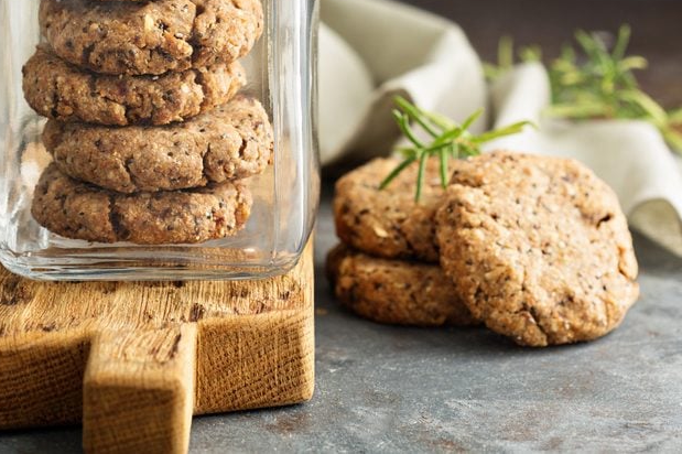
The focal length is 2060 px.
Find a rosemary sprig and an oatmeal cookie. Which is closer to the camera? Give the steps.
Rosemary sprig: pixel (606, 86), depth: about 83.0 cm
Oatmeal cookie: pixel (166, 150), depth: about 60.7 cm
Comparison: 60.7 < 83.0
Closer to the camera: oatmeal cookie
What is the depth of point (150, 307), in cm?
61.3
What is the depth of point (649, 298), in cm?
68.9
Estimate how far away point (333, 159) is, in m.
0.782
